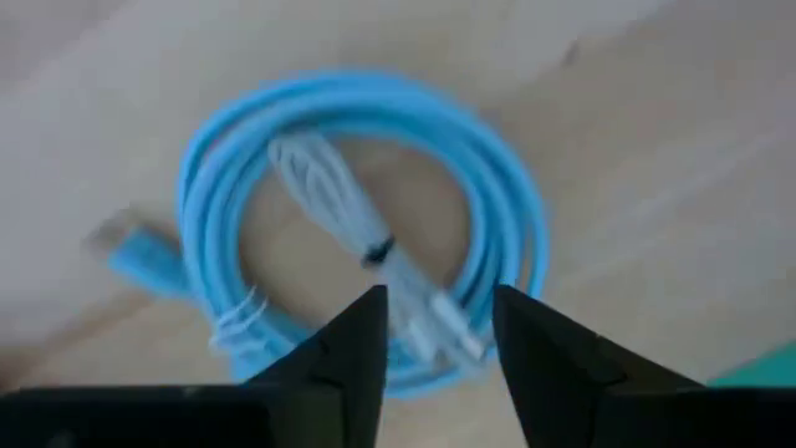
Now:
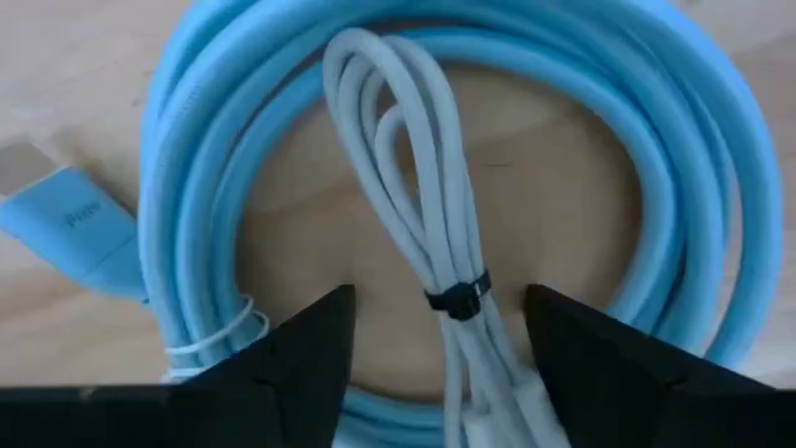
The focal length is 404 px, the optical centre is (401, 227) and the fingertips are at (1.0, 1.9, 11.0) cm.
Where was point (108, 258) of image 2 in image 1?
[166, 274]
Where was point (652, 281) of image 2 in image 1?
[482, 241]
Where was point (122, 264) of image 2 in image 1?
[174, 277]
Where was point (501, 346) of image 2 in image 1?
[414, 274]
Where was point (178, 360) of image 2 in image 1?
[218, 328]
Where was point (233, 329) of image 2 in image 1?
[246, 304]
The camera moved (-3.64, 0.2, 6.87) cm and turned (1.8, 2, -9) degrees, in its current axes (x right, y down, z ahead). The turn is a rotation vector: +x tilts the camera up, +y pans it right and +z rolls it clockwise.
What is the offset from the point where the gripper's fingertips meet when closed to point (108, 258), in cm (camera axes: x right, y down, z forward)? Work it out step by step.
In image 1: (166, 274)
Lens distortion: small
Without the rotation = (166, 274) rotated by (-1.8, -2, 9) degrees = (140, 249)
Parallax in x = 140 - 108 = 32 px
Pixels from centre = 140 - 401 = -261 px
Depth = (focal length · move right - pixels from centre · move ahead) / parallax = (404 · (-3.64) - (-261) · 6.87) / 32 = (-1470.56 - (-1793.07)) / 32 = 322.51 / 32 = 10.1 cm
Right of the camera ≈ -7.5 cm
Down from the camera ≈ 0.8 cm
From the fingertips = (right, down, depth) - fingertips = (-7.5, 0.8, 10.1) - (1.0, 1.9, 11.0) = (-8.5, -1.1, -0.9) cm
Is that point where the fingertips would close? no
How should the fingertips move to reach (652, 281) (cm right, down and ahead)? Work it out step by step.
In image 1: (482, 241)
Lens distortion: small
Without the rotation = (482, 241) rotated by (-1.8, -2, 9) degrees = (463, 265)
Parallax in x = 463 - 652 = -189 px
Pixels from centre = 463 - 401 = 62 px
Depth = (focal length · move right - pixels from centre · move ahead) / parallax = (404 · (-3.64) - 62 · 6.87) / (-189) = (-1470.56 - 425.94) / (-189) = -1896.5 / (-189) = 10.0 cm
Right of the camera = (x - centre x) · depth / focal length = (652 - 401) · 10.0 / 404 = 6.2 cm
Down from the camera = (y - centre y) · depth / focal length = (281 - 227) · 10.0 / 404 = 1.3 cm
From the fingertips = (right, down, depth) - fingertips = (6.2, 1.3, 10.0) - (1.0, 1.9, 11.0) = (5.2, -0.6, -1.0) cm
Is that point where the fingertips would close? no
